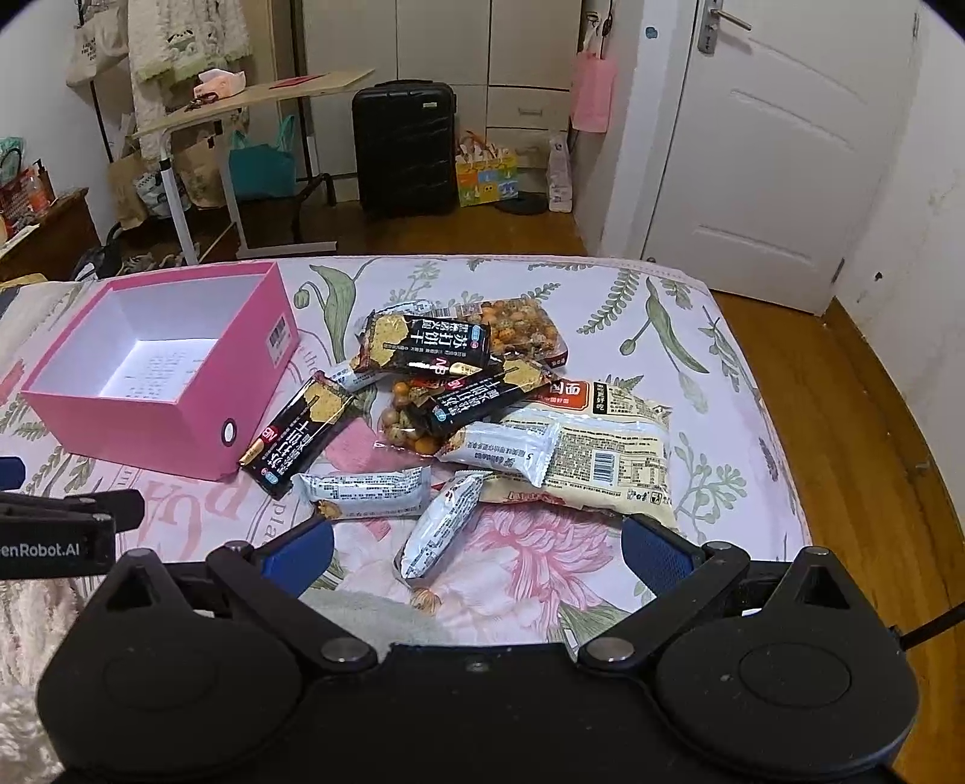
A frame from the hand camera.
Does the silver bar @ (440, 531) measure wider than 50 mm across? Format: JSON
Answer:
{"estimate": false}
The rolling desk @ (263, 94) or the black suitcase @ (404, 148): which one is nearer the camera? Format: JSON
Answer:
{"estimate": "rolling desk"}
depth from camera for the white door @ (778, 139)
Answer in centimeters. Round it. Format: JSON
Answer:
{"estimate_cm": 92}
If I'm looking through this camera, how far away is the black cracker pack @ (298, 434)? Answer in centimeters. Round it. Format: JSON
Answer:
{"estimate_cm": 38}
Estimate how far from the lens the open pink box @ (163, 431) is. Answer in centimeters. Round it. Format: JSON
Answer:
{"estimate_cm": 31}
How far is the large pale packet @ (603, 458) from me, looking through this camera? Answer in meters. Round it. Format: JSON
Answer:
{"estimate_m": 0.35}
